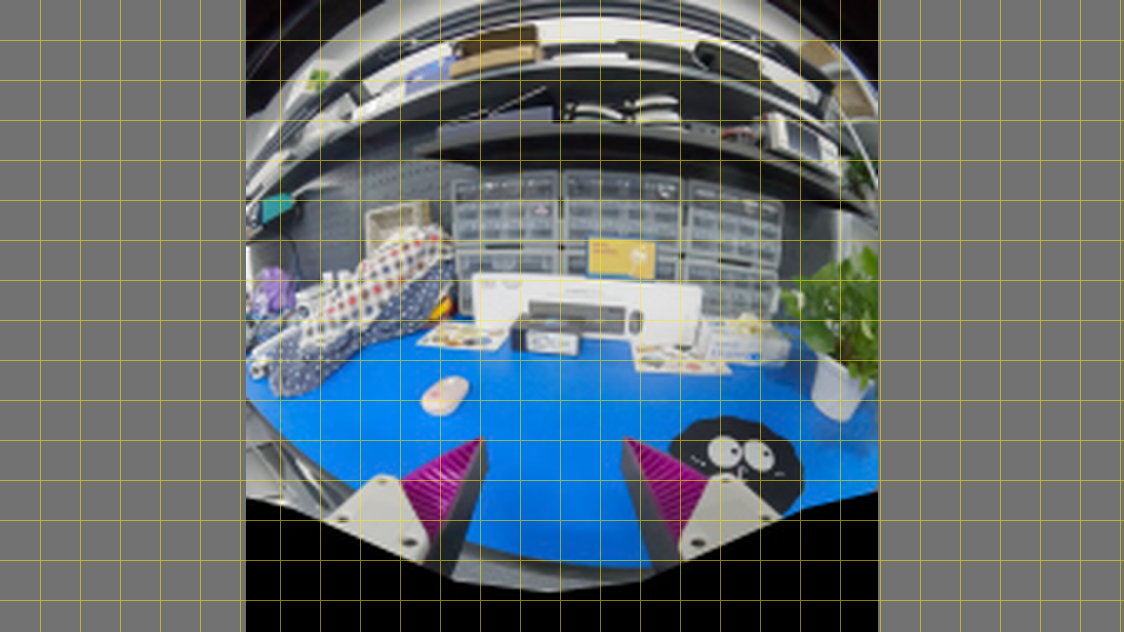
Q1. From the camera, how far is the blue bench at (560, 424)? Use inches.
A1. Somewhere near 15.4 inches.

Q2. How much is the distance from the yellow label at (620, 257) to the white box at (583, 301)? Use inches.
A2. approx 5.0 inches

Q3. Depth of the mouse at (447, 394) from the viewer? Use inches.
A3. About 15.8 inches.

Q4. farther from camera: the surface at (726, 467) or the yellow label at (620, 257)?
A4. The yellow label at (620, 257), I'd say.

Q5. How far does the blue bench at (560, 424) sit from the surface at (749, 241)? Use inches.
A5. About 24.3 inches apart.

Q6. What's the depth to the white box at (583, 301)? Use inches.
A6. The depth is 25.6 inches.

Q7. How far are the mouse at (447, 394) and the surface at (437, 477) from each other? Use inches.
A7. It comes to 12.8 inches.

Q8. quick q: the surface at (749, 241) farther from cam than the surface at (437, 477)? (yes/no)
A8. Yes

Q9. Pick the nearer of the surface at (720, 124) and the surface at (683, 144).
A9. It looks like the surface at (683, 144) is nearer.

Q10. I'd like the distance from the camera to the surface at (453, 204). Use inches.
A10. Estimated at 27.4 inches.

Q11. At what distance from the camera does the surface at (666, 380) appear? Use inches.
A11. Depth: 19.8 inches.

